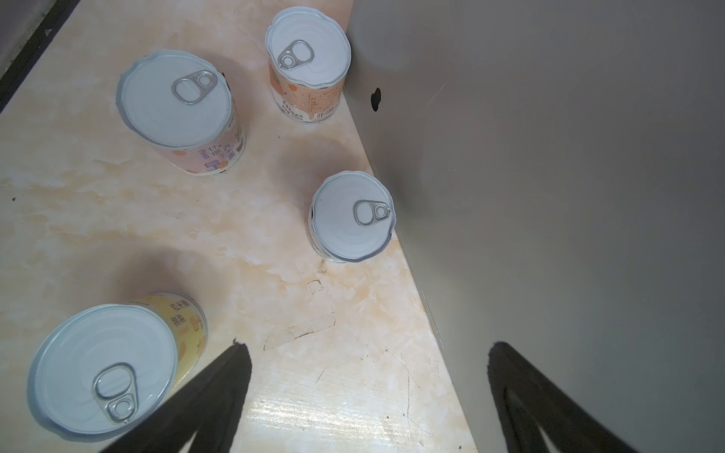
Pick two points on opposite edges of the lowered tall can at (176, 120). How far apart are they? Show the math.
Actual span ~ 7.3 cm
Edges: (154, 147), (218, 71)
Span in pixels = sqrt((218 - 154)**2 + (147 - 71)**2) = 99 px
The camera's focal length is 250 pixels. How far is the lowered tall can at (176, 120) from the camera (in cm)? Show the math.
Depth = focal length * actual span / span in pixels = 250 * 7.3 / 99 = 18.4 cm
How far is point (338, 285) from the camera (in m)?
0.261
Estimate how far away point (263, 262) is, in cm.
24.5
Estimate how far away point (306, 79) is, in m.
0.223
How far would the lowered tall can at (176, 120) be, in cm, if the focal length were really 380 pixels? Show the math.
Depth = focal length * actual span / span in pixels = 380 * 7.3 / 99 = 28.0 cm
